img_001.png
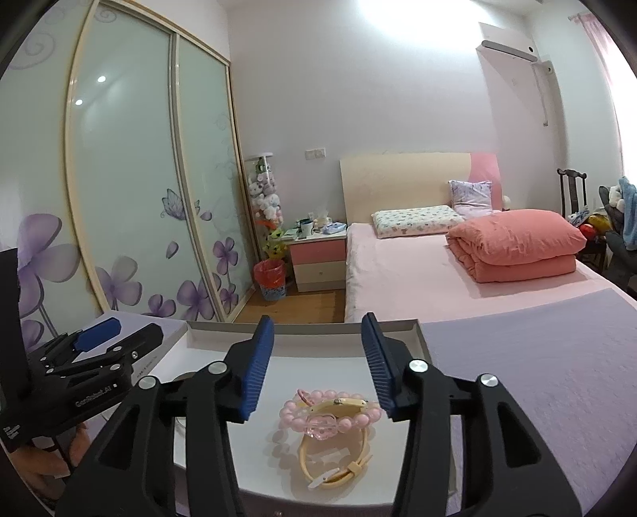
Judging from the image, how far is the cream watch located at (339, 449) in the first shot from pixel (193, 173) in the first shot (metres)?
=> Pixel (193, 173) in the first shot lies at a distance from the cream watch located at (339, 449) in the first shot of about 1.68 m.
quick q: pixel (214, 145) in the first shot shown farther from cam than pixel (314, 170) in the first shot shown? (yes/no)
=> No.
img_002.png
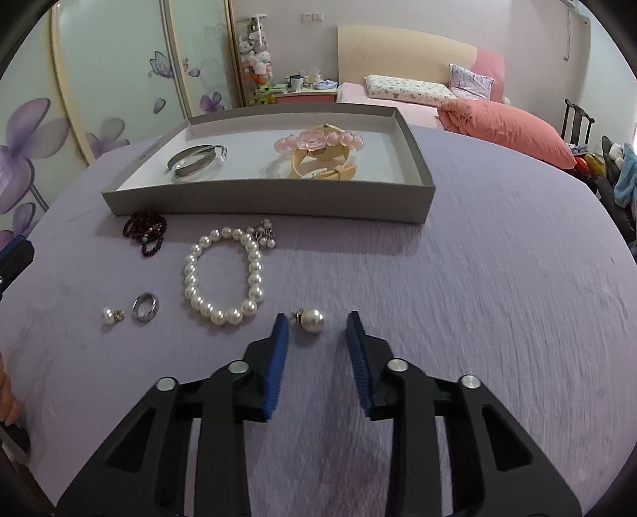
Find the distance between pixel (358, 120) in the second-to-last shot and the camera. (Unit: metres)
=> Relative to the camera, pixel (358, 120) in the second-to-last shot sits at a depth of 1.85 m.
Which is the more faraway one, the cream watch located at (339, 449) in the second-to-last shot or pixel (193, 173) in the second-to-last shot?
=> Ranking the cream watch located at (339, 449) in the second-to-last shot and pixel (193, 173) in the second-to-last shot by depth, the farther comes out as pixel (193, 173) in the second-to-last shot.
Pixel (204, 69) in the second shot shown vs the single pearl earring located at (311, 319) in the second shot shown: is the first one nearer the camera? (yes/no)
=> No.
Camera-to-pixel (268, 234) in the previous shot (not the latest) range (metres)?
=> As far as I can tell, pixel (268, 234) in the previous shot (not the latest) is 2.14 m from the camera.
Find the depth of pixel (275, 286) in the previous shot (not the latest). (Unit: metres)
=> The distance between the lens and pixel (275, 286) in the previous shot (not the latest) is 1.95 m.
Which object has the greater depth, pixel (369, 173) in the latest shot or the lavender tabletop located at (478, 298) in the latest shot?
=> Of pixel (369, 173) in the latest shot and the lavender tabletop located at (478, 298) in the latest shot, the more remote from the camera is pixel (369, 173) in the latest shot.
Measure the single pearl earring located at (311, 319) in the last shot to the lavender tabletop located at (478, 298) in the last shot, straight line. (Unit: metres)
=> The single pearl earring located at (311, 319) in the last shot and the lavender tabletop located at (478, 298) in the last shot sit about 0.11 m from each other.
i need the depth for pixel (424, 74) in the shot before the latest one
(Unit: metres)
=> Pixel (424, 74) in the shot before the latest one is at a depth of 1.59 m.
